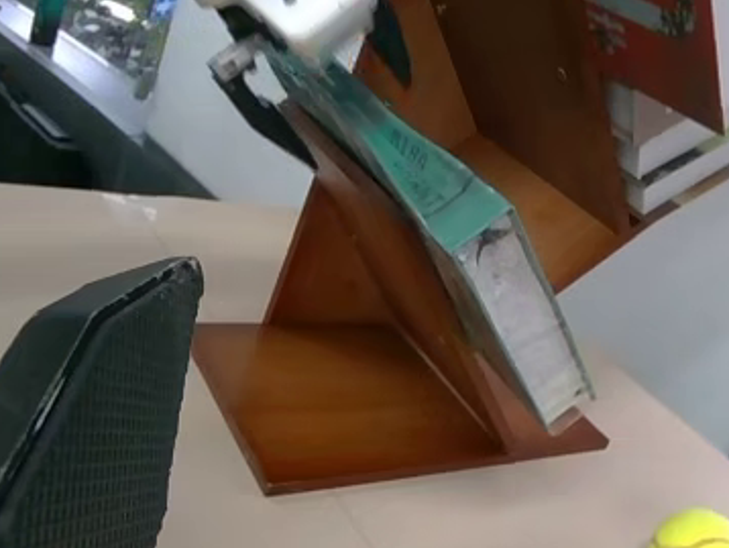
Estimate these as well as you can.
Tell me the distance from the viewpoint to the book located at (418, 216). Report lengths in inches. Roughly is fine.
14 inches.
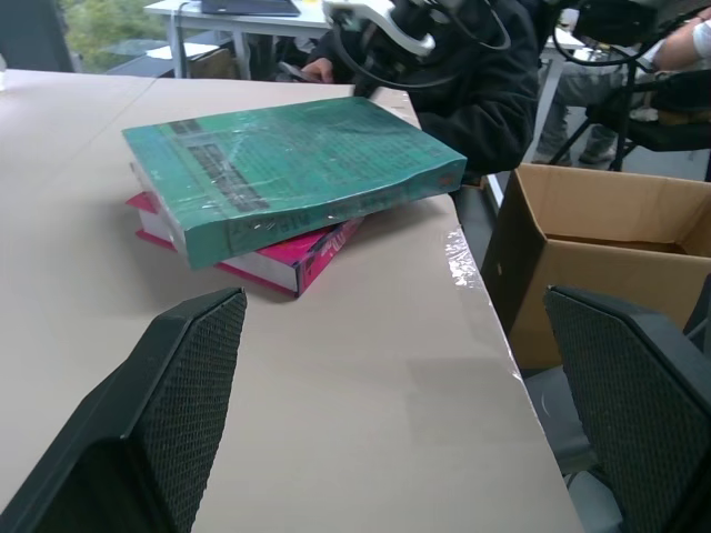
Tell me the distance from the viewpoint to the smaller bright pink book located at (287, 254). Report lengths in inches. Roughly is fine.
11 inches.
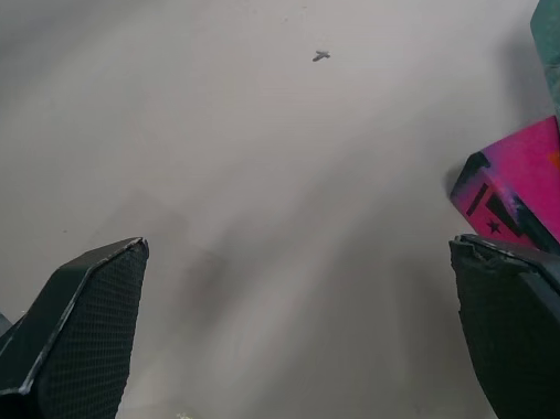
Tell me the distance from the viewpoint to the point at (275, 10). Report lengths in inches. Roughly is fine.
9 inches.
